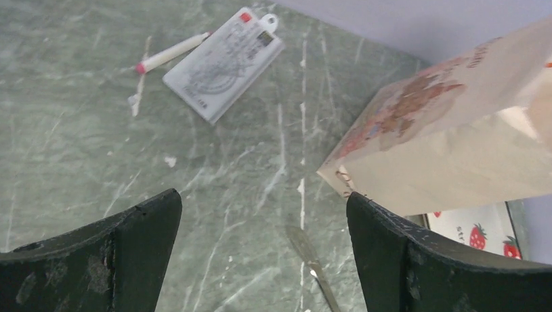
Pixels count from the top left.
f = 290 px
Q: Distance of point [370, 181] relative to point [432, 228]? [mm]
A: 252
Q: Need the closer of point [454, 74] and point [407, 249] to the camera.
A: point [407, 249]
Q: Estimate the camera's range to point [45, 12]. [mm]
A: 311
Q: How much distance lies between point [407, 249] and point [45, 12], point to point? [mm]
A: 408
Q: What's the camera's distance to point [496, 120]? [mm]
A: 203
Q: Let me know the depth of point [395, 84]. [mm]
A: 461
